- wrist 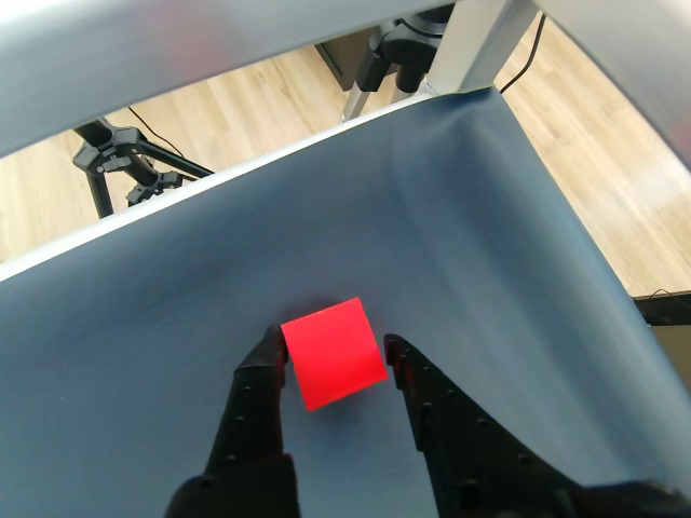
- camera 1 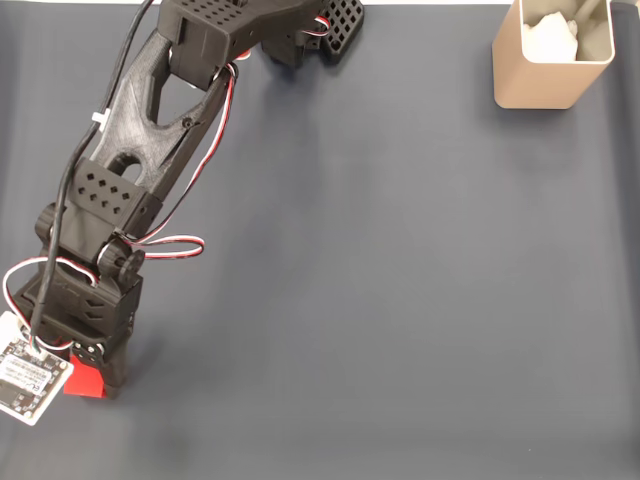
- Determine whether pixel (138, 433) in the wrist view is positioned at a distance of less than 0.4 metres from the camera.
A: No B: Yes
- B
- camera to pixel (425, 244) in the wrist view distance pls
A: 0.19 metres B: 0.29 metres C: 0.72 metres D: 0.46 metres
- A
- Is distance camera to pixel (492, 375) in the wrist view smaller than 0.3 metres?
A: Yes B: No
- A
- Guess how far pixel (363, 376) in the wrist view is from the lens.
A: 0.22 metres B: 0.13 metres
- B
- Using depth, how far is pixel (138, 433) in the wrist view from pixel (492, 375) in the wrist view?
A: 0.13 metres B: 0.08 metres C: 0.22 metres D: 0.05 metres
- C
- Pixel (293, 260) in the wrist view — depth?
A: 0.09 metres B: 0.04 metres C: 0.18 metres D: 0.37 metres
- C
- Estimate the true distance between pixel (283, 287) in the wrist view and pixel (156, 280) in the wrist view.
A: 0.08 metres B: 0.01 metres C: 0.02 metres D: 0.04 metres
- A
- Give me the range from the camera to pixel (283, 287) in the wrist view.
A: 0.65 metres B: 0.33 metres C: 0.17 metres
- C
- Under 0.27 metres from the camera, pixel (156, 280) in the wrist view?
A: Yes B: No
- A
